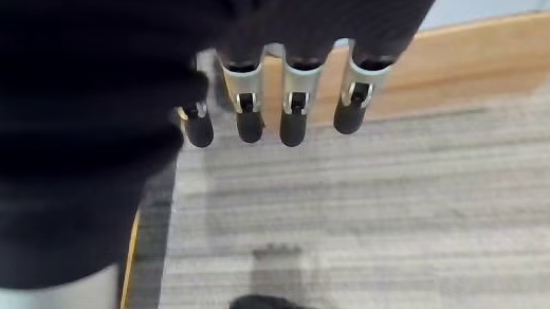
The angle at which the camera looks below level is 65 deg.
